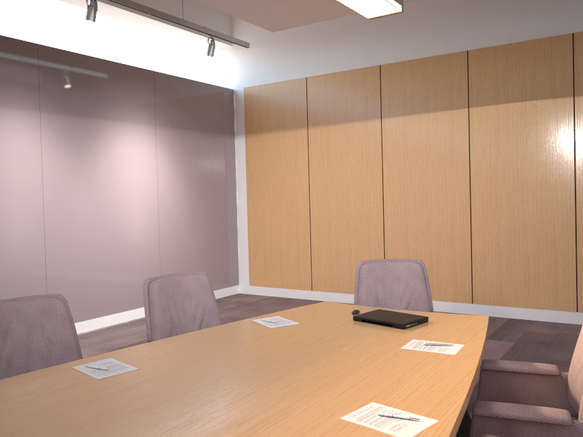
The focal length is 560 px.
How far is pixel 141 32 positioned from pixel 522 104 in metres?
4.76

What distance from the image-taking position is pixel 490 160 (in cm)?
623

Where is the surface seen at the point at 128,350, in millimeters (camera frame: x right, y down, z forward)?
(-723, 584, 2477)

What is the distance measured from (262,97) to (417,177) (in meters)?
2.60

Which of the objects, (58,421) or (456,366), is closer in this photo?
(58,421)

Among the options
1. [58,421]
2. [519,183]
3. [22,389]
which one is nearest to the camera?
[58,421]

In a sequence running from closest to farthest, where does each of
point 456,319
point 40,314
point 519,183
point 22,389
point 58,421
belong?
point 58,421 → point 22,389 → point 40,314 → point 456,319 → point 519,183

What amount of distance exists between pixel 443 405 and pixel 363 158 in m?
5.55

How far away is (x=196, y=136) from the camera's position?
756 cm

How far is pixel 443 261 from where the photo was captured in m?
6.58

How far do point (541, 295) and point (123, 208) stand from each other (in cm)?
481

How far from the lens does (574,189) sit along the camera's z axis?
5.78m

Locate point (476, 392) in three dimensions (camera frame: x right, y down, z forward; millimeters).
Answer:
(1304, 1228, 3922)

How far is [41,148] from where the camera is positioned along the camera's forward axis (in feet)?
18.6

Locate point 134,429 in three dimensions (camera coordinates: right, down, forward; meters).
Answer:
(-0.45, 0.61, 1.61)

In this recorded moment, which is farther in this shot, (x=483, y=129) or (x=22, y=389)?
(x=483, y=129)

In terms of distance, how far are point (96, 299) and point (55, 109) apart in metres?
2.11

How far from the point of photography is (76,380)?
2078 millimetres

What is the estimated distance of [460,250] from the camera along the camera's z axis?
255 inches

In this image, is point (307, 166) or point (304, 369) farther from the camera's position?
point (307, 166)

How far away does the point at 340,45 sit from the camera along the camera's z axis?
23.7ft

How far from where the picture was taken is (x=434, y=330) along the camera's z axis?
2.69 metres

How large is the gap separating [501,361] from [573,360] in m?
0.31
